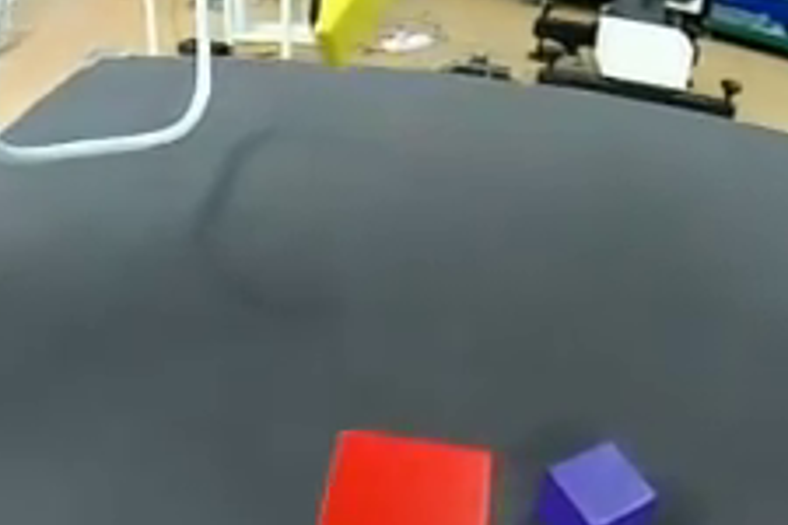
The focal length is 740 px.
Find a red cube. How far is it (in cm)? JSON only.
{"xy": [408, 498], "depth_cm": 13.8}
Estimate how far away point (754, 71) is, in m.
3.04
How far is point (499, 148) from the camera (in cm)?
49.6
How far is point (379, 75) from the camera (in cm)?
58.6
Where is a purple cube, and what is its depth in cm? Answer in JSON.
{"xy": [593, 505], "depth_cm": 24.7}
